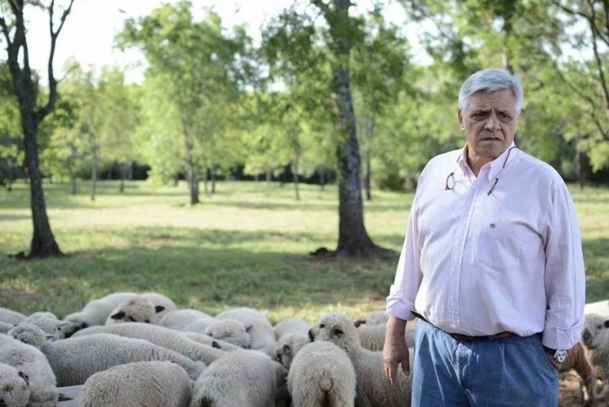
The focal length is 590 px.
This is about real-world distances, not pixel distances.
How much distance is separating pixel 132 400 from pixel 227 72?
89.3 ft

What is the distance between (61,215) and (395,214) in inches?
692

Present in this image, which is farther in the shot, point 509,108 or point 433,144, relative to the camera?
point 433,144

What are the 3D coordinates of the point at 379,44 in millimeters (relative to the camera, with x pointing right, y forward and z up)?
(1637, 12812, 3453)

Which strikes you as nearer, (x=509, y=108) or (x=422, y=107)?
(x=509, y=108)

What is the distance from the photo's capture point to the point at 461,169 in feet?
8.97

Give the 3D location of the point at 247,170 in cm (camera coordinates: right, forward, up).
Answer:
(-602, 6219, 352)

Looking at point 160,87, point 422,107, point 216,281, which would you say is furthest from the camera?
point 160,87

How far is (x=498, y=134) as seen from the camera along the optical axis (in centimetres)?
259

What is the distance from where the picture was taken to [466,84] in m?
2.67

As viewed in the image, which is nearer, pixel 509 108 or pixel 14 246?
pixel 509 108

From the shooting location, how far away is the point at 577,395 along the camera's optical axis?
571cm

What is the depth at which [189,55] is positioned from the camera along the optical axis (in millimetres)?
35625

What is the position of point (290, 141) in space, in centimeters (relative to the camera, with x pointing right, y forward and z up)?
(-36, 1545, 162)

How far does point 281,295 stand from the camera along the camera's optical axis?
10.4 metres

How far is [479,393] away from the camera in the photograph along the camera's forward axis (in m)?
2.51

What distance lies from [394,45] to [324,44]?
1695 mm

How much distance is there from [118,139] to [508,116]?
5349cm

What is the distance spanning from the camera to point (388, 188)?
69562 millimetres

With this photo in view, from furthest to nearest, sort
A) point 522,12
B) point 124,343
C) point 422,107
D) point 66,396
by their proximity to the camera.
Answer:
point 422,107 → point 522,12 → point 124,343 → point 66,396

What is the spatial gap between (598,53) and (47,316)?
15.7m

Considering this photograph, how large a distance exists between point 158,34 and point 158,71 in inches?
633

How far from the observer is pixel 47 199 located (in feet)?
148
